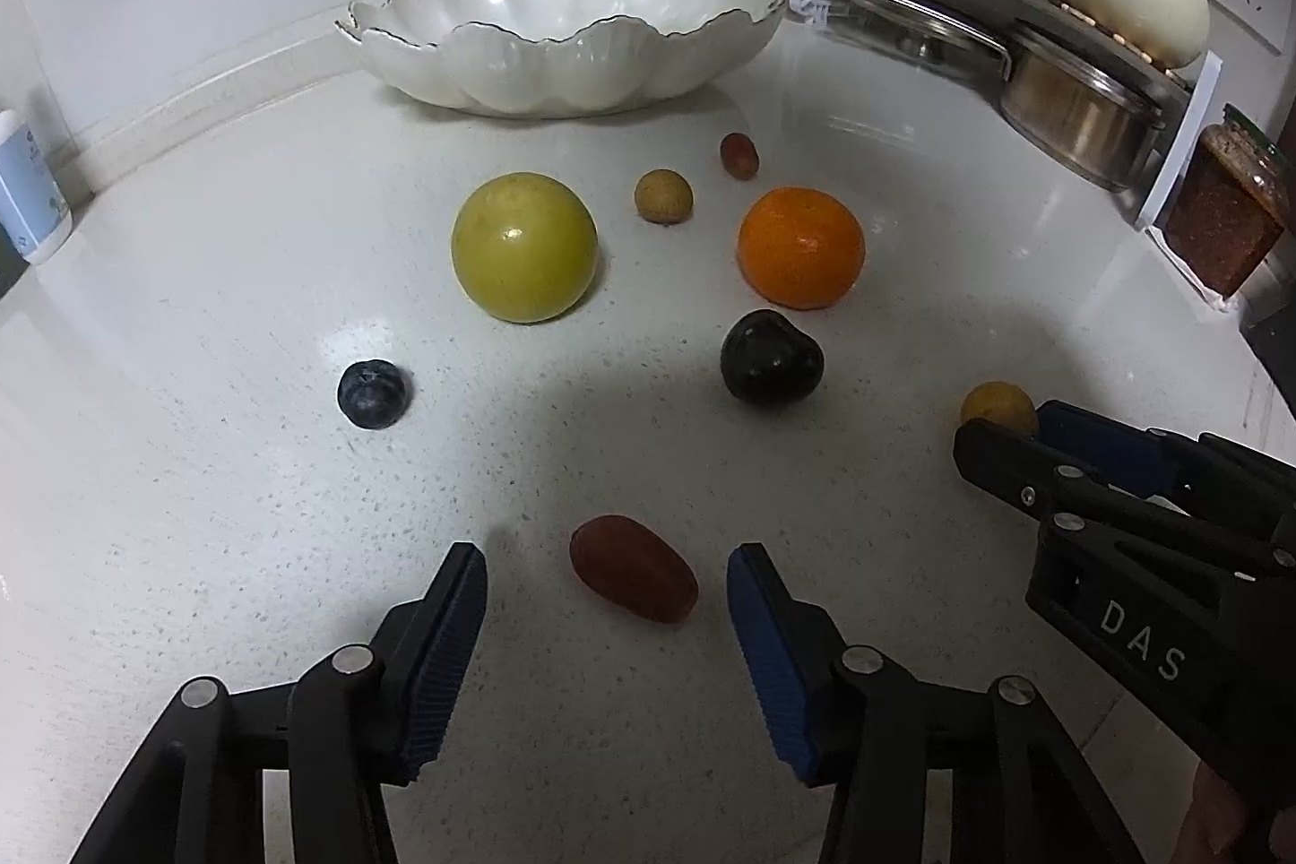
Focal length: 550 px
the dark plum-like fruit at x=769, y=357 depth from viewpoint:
14.8 centimeters
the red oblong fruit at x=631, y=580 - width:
1.9 centimeters
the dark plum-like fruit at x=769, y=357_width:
2.9 centimeters
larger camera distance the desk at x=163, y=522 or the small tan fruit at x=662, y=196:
the small tan fruit
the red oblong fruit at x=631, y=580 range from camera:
12.1 centimeters
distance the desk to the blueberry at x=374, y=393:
9.2 centimeters
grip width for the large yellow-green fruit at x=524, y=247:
4.7 centimeters
